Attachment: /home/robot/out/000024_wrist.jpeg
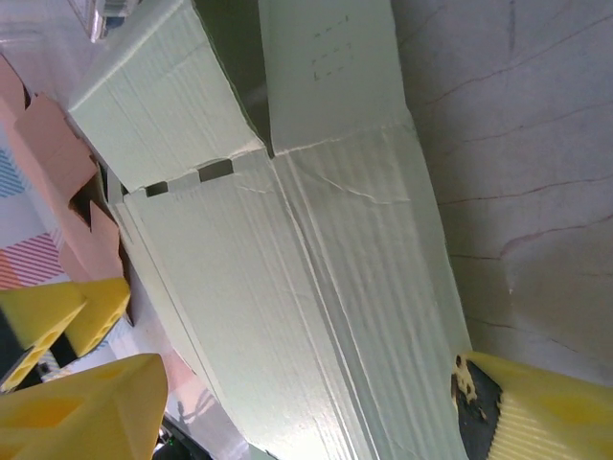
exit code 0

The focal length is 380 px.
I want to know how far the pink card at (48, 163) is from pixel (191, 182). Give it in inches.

Somewhere around 10.1 in.

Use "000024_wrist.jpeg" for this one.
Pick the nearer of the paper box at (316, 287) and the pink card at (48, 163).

The paper box sits closer.

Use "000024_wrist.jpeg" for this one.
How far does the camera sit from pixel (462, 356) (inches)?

Roughly 3.5 in from the viewpoint.

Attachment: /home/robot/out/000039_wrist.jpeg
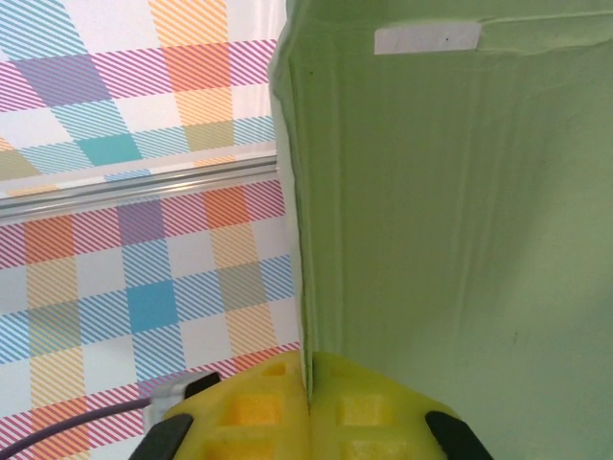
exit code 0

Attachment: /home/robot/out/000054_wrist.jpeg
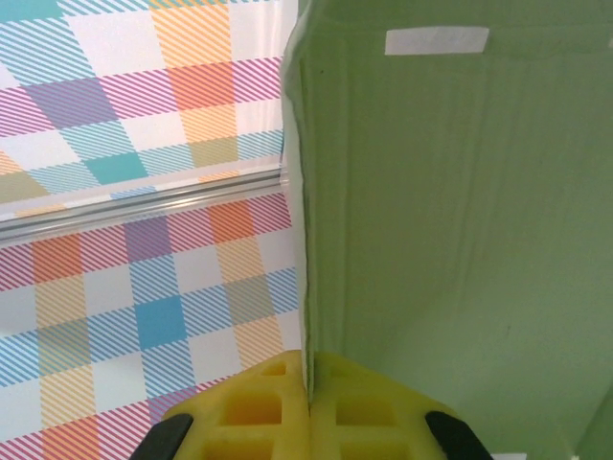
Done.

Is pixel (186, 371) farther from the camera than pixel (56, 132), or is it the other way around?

pixel (186, 371)

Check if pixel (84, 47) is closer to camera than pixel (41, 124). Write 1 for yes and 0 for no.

1

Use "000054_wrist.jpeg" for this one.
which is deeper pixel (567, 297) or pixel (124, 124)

pixel (124, 124)

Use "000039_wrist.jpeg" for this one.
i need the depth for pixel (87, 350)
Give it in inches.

The depth is 26.9 in.

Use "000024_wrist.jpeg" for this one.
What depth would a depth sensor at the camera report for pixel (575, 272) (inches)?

About 3.2 in from the camera.

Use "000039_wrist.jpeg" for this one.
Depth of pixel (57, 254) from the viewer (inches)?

About 28.8 in from the camera.

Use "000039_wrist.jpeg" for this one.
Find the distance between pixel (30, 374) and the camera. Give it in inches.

I'd say 26.0 in.

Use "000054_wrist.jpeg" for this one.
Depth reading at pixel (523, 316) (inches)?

Roughly 5.4 in from the viewpoint.

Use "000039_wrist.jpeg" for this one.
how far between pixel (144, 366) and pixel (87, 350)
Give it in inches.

Best guess: 4.2 in.

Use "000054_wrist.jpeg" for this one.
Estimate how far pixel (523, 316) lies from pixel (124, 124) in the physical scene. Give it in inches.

About 23.4 in, straight-line.

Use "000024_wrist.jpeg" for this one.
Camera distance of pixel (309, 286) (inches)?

It's roughly 4.5 in from the lens.

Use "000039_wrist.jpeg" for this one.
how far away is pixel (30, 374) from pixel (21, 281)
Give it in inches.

I get 6.8 in.

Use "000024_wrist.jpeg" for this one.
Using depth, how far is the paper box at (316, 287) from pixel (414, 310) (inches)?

roughly 1.1 in

